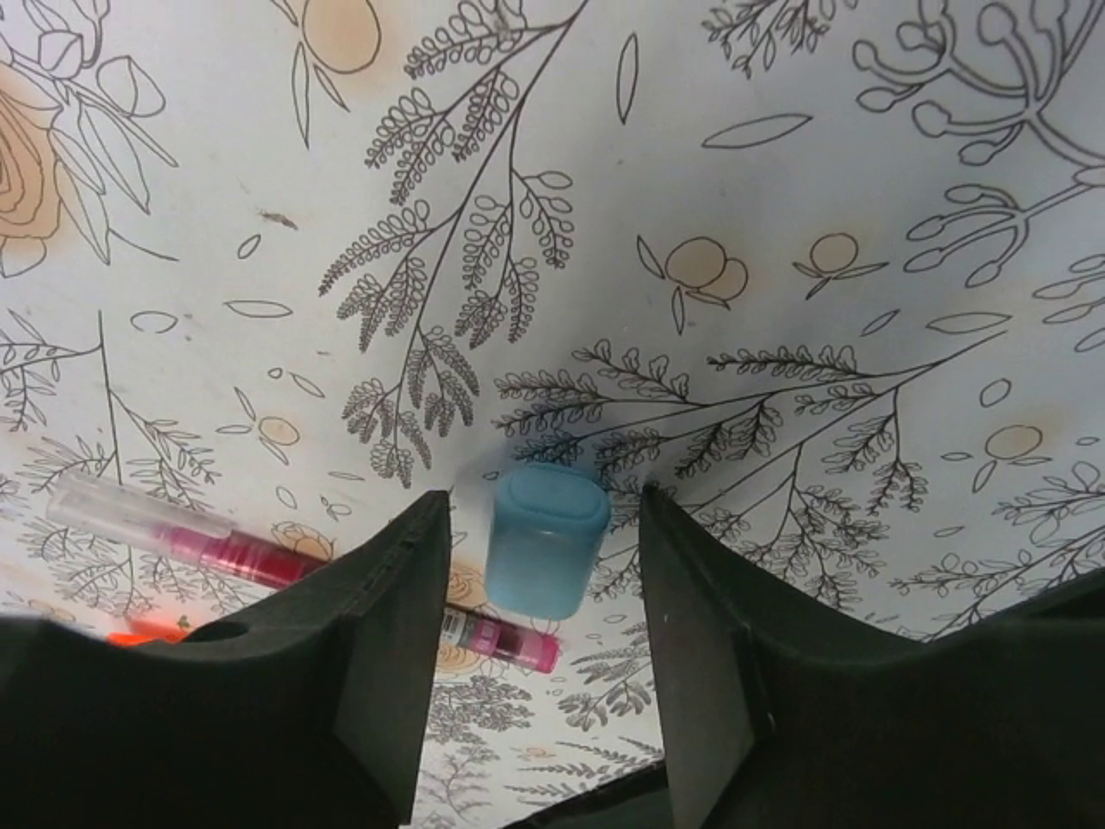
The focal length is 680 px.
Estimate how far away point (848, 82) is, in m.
0.09
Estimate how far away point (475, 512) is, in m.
0.16
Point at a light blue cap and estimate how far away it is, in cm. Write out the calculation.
Pixel: (549, 508)
Edges: (493, 527), (596, 553)
Size in the image = √((596 − 493)² + (553 − 527)²) = 106 px
Physical size ≈ 2.2 cm
Distance = focal length × physical size ÷ size in the image = 680 × 2.2 ÷ 106 = 14.1 cm
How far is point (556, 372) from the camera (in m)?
0.13
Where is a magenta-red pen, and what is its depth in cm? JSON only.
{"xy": [101, 508], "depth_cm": 17.2}
